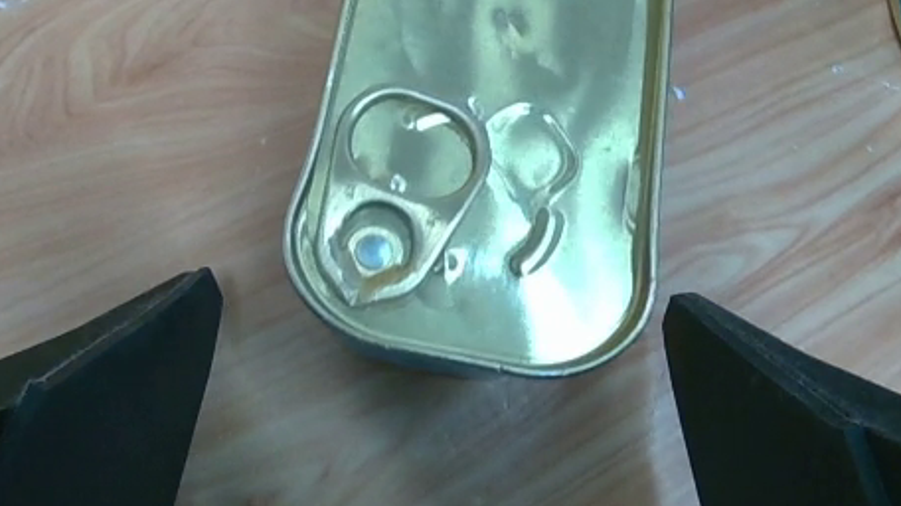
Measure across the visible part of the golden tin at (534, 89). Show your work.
True span ≈ 5.3 cm
Edges: (335, 42), (662, 120)
Apparent span = √((662 - 335)² + (120 - 42)²) = 336 px
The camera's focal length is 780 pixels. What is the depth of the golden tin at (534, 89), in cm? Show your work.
Distance = focal length × true span / apparent span = 780 × 5.3 / 336 = 12.3 cm
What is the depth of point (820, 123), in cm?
18.2
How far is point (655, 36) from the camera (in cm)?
12.7
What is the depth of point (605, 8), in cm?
12.7
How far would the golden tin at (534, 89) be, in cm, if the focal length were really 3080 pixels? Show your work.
Distance = focal length × true span / apparent span = 3080 × 5.3 / 336 = 48.6 cm
